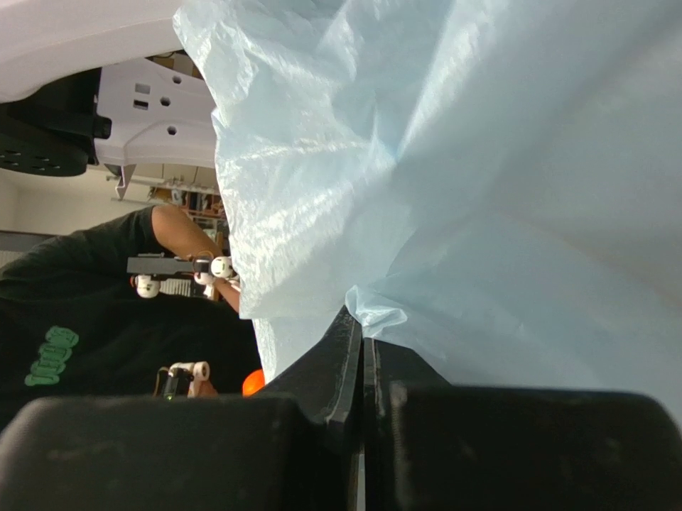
Query: closer one? pixel column 350, row 381 / pixel column 86, row 255
(a) pixel column 350, row 381 (b) pixel column 86, row 255
Result: a
Query: what depth is pixel column 47, row 272 at
(a) 155 cm (b) 96 cm
Result: b
Query: How much distance separates the camera from pixel column 57, row 108?
(a) 27 cm (b) 13 cm (c) 19 cm (d) 40 cm
Result: a
Query: What's the camera's distance to pixel column 122, row 246?
(a) 50 cm (b) 26 cm (c) 13 cm (d) 97 cm
Result: d
Query: Depth reading at pixel column 28, row 272?
(a) 96 cm (b) 46 cm
Result: a
